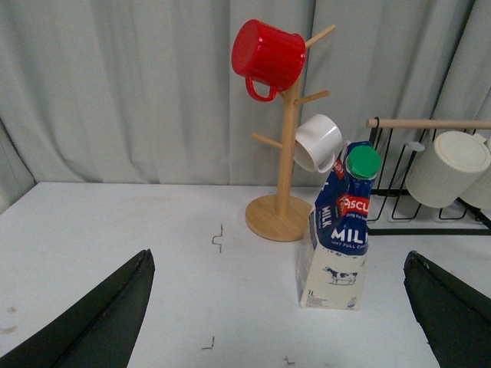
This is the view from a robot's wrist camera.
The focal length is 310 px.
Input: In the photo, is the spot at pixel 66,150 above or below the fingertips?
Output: above
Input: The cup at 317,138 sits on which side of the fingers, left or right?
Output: right
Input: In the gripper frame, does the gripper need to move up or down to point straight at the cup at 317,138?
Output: down
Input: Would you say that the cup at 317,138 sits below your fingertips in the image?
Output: no
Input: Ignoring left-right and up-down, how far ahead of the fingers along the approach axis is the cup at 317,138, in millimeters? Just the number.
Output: 363
